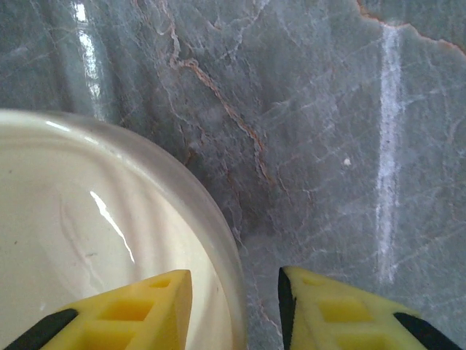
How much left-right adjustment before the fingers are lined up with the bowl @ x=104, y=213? Left by 5.7 centimeters
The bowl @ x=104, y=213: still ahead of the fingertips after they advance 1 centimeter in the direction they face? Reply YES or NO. YES
